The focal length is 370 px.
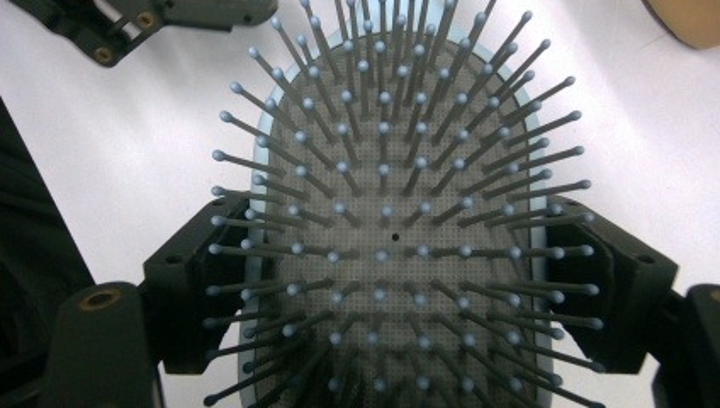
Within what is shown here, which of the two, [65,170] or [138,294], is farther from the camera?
[65,170]

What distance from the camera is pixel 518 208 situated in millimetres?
84

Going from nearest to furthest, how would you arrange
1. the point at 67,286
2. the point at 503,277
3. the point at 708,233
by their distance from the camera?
the point at 503,277 < the point at 708,233 < the point at 67,286

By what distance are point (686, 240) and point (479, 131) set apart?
0.148 m

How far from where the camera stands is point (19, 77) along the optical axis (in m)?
0.175

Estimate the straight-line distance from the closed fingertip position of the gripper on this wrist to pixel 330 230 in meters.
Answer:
0.034

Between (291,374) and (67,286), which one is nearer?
(291,374)

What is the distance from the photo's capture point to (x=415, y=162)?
0.259ft

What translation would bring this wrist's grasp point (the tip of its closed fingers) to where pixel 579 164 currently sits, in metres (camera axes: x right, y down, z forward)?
(0.091, -0.025, 0.055)

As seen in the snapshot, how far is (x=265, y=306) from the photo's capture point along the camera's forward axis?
0.081 m

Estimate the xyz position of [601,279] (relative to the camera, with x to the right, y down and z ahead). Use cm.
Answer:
(4.7, 1.5, 7.2)

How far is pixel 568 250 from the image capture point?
3.00 inches

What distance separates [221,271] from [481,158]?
62mm

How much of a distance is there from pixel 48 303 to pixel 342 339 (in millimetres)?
219

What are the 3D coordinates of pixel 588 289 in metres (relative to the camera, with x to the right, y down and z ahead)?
(0.043, 0.016, 0.070)

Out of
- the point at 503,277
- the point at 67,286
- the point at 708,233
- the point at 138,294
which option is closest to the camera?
the point at 138,294

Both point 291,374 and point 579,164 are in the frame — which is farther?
point 579,164

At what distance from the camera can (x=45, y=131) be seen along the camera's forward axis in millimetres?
174

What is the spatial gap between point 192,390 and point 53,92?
155mm

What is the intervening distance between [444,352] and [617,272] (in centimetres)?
3.7

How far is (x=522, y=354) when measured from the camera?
80mm

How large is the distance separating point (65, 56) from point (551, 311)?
22.5 cm

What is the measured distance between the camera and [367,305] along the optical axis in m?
0.079

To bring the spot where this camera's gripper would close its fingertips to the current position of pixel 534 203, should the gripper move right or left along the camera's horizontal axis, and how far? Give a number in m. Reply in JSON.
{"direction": "right", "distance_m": 0.032}

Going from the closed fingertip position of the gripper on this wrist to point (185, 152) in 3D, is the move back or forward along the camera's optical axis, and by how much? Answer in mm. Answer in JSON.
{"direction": "forward", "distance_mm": 60}

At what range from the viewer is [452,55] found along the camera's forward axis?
8.6cm

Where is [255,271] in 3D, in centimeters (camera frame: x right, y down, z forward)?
(-2.3, 1.5, 8.3)
